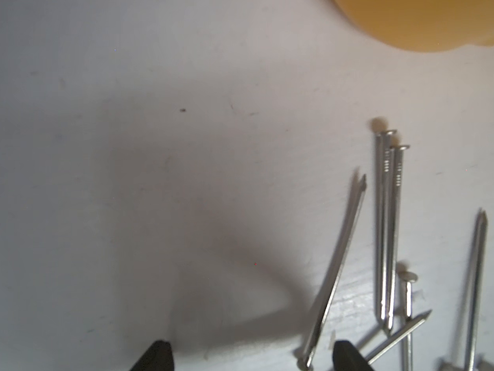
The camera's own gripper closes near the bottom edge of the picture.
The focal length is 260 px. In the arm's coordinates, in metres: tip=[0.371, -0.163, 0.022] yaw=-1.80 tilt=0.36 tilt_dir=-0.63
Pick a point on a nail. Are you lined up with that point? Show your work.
Nail: at (331, 280)
Where the gripper would land: (253, 337)
Offset right in the image ≈ 0.031 m
Offset up in the image ≈ 0.021 m
Image right, in the arm's axes = (cos(yaw), sin(yaw)) = (cos(-1.80), sin(-1.80)) = (-0.227, -0.974)
Image up, in the arm's axes = (-sin(yaw), cos(yaw)) = (0.974, -0.227)
Move = offset right × image right + offset up × image up = 0.031 × (-0.227, -0.974) + 0.021 × (0.974, -0.227) = (0.013, -0.035) m
Goal = tip + move = (0.371, -0.163) + (0.013, -0.035) = (0.384, -0.198) m
Length of the move = √(0.013² + (-0.035)²) = 0.037 m
Lined up (within 0.02 m)? 0.037 ≥ 0.02, so no
